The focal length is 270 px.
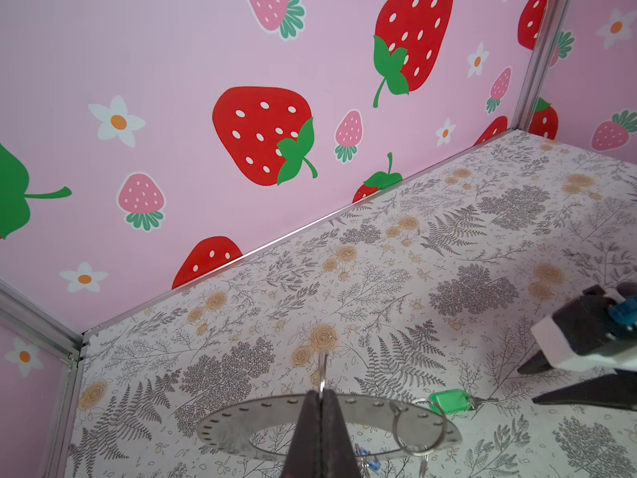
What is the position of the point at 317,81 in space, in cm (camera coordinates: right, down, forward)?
(-0.2, -26.4, 49.3)

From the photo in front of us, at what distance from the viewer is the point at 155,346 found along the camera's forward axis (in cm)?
45.3

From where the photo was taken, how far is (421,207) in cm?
58.3

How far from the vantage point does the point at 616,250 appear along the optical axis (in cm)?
42.2

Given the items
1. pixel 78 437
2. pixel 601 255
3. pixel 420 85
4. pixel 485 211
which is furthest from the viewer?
pixel 420 85

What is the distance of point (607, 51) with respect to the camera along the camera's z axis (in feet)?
1.923

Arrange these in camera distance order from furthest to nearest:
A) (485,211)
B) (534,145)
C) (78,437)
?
(534,145)
(485,211)
(78,437)

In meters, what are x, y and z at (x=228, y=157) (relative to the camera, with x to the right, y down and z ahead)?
(-0.163, -0.136, 0.491)

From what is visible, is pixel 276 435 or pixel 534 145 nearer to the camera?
pixel 276 435

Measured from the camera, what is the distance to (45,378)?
0.443 meters

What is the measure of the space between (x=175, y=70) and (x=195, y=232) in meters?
0.254

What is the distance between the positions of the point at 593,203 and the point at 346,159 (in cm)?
48.3

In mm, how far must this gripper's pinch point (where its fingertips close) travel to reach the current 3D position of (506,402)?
334

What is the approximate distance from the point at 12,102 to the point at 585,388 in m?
0.679

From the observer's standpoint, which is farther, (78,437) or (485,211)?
(485,211)

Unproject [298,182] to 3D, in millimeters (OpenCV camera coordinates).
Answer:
(-42, -111, 576)

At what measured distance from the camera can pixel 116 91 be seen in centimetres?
38.1

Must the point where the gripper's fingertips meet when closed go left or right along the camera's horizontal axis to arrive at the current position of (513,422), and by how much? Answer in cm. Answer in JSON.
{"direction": "right", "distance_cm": 22.1}

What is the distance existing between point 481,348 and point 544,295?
13.5 centimetres

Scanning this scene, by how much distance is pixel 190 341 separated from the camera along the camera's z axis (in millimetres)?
447

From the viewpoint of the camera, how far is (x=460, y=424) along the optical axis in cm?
29.9

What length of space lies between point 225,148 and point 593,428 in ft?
1.994

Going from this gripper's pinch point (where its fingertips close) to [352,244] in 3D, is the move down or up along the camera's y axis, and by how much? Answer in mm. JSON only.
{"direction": "up", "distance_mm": 42}

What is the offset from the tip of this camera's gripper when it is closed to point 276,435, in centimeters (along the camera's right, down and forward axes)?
(-5.2, 17.5, 23.3)

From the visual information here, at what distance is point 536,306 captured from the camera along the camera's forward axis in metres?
0.381

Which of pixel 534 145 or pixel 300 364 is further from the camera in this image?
pixel 534 145

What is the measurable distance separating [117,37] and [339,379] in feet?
1.670
